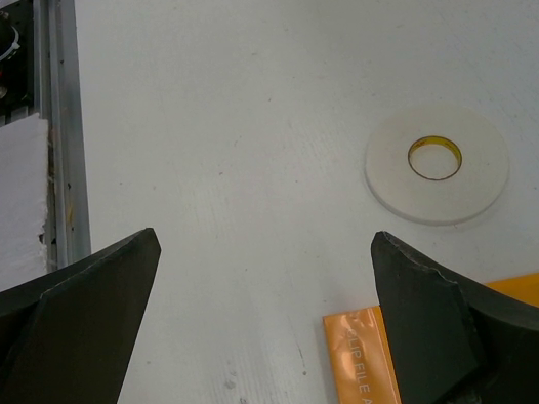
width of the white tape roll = 10.8 cm.
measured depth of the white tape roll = 30.8 cm.
